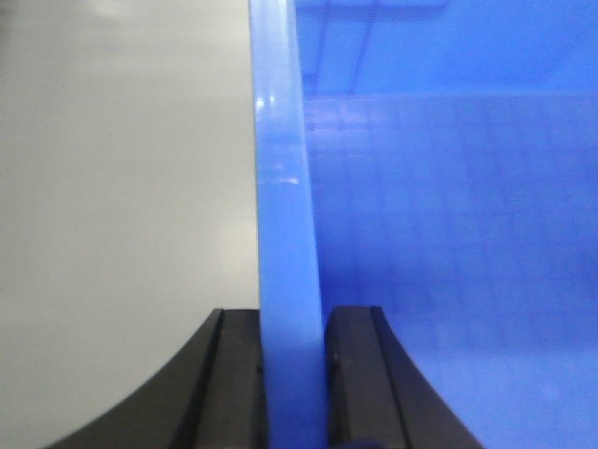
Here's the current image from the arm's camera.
[request] Compute the depth of the spot at column 276, row 47 in camera coordinates. Answer in a sentence.
[reply] The distance from the camera to the spot at column 276, row 47 is 4.5 in.
[request] Compute the depth of the spot at column 544, row 352 in camera coordinates. Answer in a sentence.
[reply] The distance from the camera to the spot at column 544, row 352 is 10.8 in.
[request] Compute the depth of the spot at column 359, row 298 in camera coordinates. Answer in a sentence.
[reply] The distance from the camera to the spot at column 359, row 298 is 11.0 in.
[request] Compute the depth of the spot at column 340, row 319 in camera coordinates. Answer in a sentence.
[reply] The distance from the camera to the spot at column 340, row 319 is 4.0 in.
